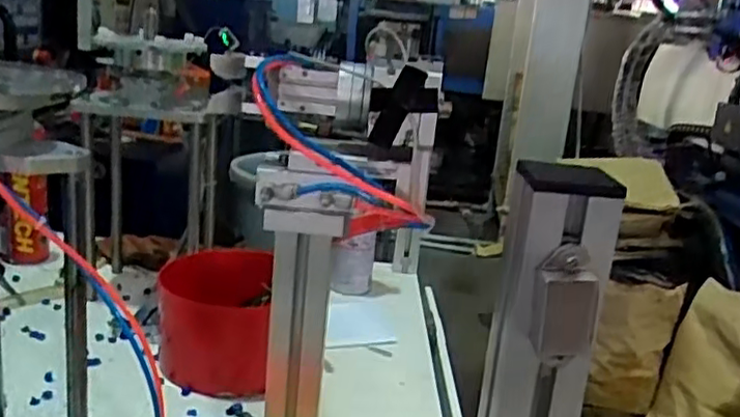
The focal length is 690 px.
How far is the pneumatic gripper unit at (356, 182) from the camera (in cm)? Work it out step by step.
Opposite edges: (274, 55), (378, 231)
Physical span ≈ 14.2 cm
Span in the image = √((378 - 274)² + (231 - 55)²) = 204 px
Distance from the camera = focal length · physical span / span in the image = 690 · 14.2 / 204 = 48.0 cm
